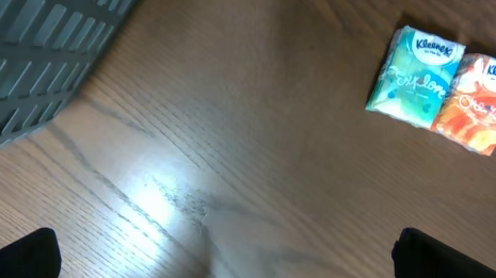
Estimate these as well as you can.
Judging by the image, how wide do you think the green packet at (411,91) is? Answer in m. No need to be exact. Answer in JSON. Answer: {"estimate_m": 0.05}
